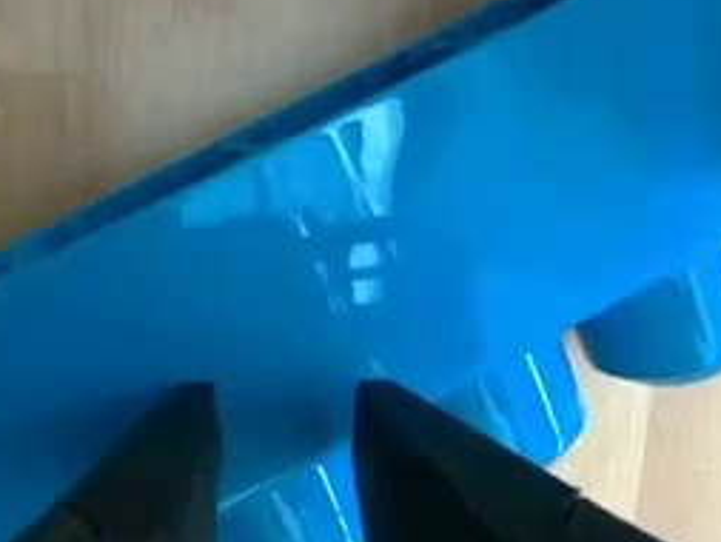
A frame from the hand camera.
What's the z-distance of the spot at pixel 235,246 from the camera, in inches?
4.0 in.
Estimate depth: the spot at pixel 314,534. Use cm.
The depth is 11.1 cm.
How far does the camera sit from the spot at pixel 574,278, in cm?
Looks like 11.9 cm.
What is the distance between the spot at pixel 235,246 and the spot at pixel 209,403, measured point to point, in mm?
Close to 17 mm.
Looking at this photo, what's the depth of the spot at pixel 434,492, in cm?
Estimated at 8.2 cm.
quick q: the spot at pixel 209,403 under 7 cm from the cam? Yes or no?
No.
